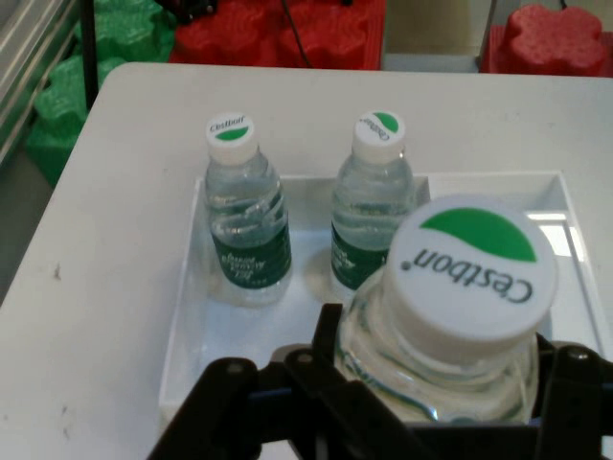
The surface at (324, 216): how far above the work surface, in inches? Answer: roughly 0.9 inches
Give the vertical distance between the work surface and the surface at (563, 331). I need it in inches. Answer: roughly 2.9 inches
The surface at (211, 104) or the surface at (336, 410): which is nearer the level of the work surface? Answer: the surface at (211, 104)
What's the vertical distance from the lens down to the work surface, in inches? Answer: roughly 17.7 inches
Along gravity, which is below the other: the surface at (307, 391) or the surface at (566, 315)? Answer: the surface at (566, 315)
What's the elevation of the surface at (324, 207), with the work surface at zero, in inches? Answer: roughly 1.5 inches
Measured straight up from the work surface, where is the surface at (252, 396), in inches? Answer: roughly 12.8 inches
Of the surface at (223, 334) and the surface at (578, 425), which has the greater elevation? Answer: the surface at (578, 425)
